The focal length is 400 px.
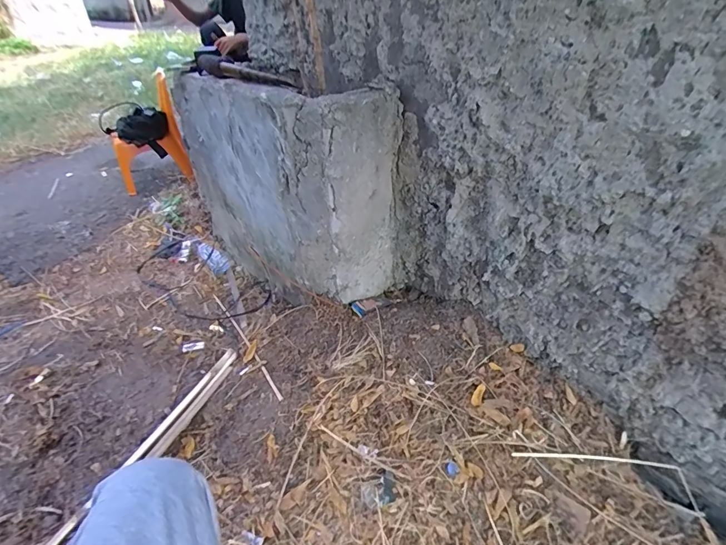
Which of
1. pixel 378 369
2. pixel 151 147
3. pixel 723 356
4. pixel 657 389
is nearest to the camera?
pixel 723 356

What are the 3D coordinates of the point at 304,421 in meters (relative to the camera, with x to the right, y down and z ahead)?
(-0.129, 0.332, 0.894)

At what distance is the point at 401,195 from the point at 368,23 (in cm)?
39.2

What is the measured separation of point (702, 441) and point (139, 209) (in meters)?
1.822

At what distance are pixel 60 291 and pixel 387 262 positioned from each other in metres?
1.093

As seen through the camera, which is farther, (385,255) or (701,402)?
(385,255)

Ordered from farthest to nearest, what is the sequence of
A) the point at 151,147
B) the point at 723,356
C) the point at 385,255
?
the point at 151,147
the point at 385,255
the point at 723,356

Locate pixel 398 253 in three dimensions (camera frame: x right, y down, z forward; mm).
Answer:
(100, -53, 1131)

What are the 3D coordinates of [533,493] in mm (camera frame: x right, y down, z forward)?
(318, 412, 750)

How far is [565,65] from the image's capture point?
2.120ft

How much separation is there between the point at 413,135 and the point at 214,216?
81.5cm

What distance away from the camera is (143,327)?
3.934 feet

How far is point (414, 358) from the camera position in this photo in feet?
3.182

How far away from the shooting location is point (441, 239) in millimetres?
1014

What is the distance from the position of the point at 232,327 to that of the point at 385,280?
466mm

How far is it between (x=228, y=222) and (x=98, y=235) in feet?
1.875

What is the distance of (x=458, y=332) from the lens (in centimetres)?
98.7

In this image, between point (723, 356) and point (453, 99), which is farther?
point (453, 99)

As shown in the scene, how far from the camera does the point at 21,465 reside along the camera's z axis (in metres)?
0.876

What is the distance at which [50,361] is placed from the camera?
1.099m

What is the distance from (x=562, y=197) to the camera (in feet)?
2.414

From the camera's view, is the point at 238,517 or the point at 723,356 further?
the point at 238,517

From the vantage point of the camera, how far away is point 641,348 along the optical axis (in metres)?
0.755
